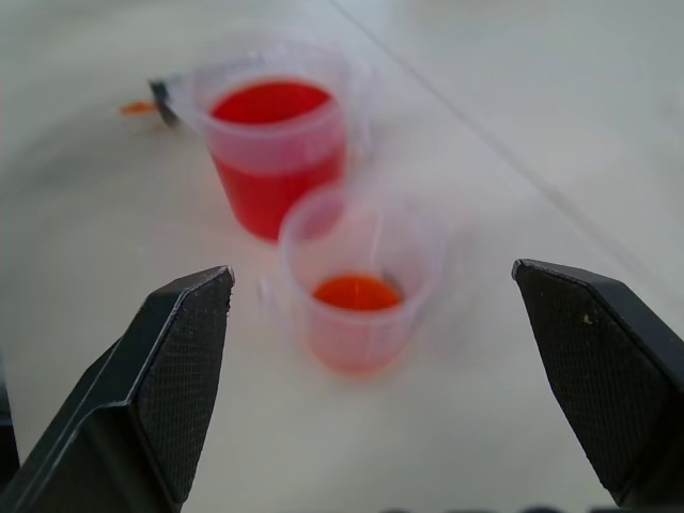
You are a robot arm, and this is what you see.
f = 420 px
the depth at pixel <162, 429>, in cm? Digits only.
6.3
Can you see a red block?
no
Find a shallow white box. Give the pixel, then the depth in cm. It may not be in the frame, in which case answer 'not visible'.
not visible
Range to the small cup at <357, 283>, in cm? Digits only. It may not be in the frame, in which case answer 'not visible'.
26.6
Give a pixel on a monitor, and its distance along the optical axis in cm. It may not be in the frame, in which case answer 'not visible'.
not visible
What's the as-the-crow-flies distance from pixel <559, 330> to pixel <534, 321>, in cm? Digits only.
1.0
